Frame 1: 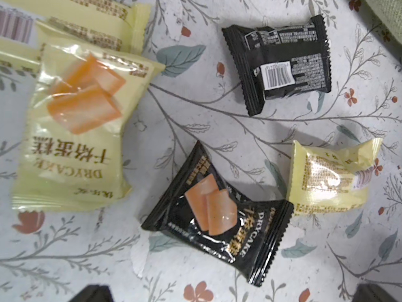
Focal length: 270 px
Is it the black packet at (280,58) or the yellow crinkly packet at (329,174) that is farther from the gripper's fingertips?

black packet

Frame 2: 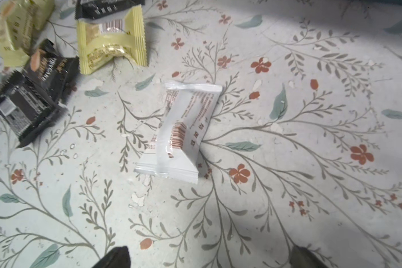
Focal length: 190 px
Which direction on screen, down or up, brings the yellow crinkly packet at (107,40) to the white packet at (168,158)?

down

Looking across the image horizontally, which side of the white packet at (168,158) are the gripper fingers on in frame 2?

right

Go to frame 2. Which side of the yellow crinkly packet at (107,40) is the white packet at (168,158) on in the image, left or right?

right

